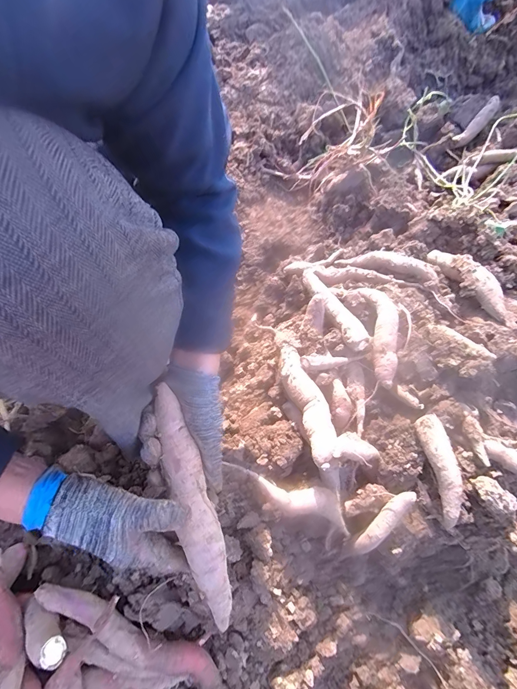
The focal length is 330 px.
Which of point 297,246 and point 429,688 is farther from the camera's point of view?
point 297,246

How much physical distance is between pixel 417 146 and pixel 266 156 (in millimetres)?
453

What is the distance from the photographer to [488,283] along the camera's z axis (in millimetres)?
594

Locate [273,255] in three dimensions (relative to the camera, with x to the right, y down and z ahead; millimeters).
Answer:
(36, -210, 788)

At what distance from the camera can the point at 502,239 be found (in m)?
0.660

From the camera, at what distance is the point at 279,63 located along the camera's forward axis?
3.174 feet

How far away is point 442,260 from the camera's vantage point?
2.206ft

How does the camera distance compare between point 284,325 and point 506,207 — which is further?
point 506,207

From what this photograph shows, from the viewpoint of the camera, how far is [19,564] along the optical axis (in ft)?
1.432

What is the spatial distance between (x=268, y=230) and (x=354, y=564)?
28.27 inches

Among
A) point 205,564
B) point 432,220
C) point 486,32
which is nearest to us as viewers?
point 205,564

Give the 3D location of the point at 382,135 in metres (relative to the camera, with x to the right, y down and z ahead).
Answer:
(0.372, -0.627, 0.999)

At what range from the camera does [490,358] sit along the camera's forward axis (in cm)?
48.5

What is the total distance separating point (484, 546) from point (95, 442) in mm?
598

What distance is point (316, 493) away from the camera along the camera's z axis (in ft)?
1.467

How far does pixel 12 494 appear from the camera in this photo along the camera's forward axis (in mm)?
283

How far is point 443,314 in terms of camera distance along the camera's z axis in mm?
605

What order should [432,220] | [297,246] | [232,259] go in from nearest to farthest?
[232,259]
[432,220]
[297,246]

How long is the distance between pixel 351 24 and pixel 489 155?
739 millimetres

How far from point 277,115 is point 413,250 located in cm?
56.0

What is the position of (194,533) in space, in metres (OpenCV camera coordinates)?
(-0.060, 0.178, 0.314)

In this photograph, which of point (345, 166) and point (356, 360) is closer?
point (356, 360)

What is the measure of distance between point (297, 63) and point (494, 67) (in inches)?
29.90
